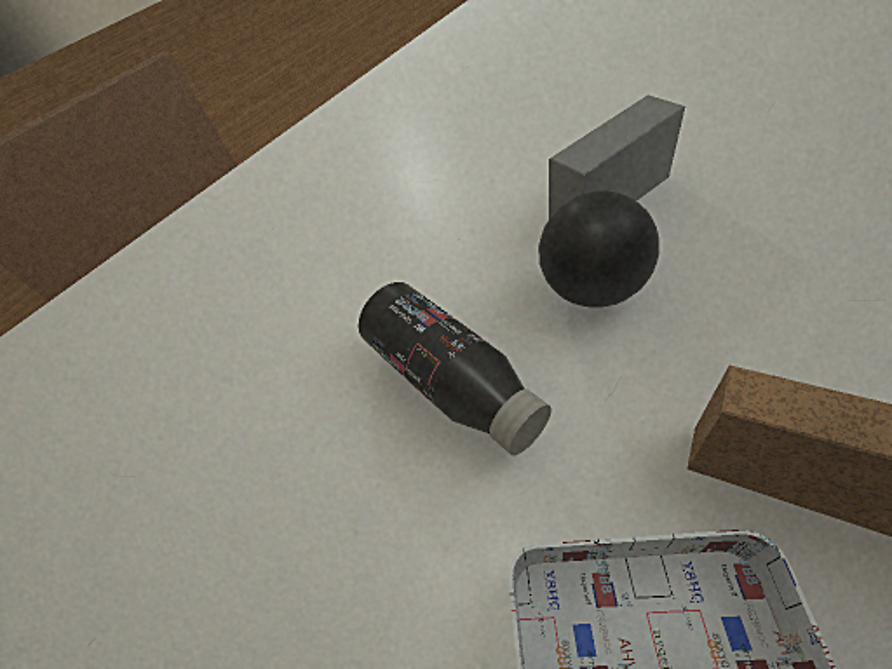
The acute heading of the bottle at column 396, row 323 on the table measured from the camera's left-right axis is 48°.
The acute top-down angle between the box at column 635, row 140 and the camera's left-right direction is 38°.
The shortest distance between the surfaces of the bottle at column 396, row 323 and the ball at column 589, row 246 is 0.053 m.
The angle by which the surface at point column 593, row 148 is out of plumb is 90°.
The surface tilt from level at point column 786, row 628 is 89°.
